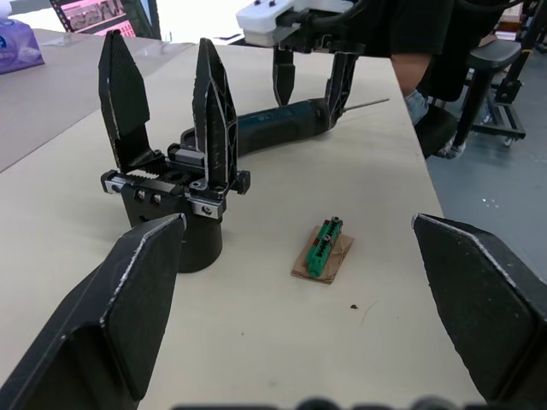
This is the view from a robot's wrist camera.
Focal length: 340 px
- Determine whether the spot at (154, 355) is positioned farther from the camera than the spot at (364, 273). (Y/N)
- N
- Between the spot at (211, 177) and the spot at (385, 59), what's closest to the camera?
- the spot at (211, 177)
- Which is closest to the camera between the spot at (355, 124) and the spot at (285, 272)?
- the spot at (285, 272)
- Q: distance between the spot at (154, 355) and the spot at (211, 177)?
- 0.117 m
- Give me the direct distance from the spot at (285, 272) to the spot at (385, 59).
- 0.621 m
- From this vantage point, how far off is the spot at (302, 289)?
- 0.211 m
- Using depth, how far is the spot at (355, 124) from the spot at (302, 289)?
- 0.256 m
